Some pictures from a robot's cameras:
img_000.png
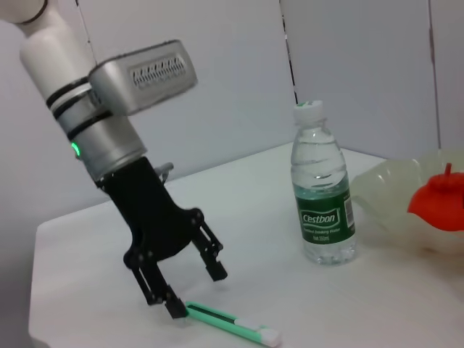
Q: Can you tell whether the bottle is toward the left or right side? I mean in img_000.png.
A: Right
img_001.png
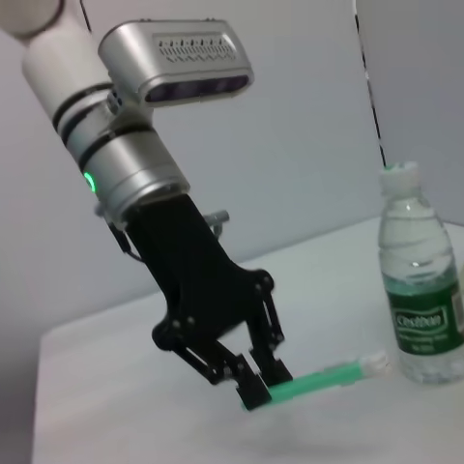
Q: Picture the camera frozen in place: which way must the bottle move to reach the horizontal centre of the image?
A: Left
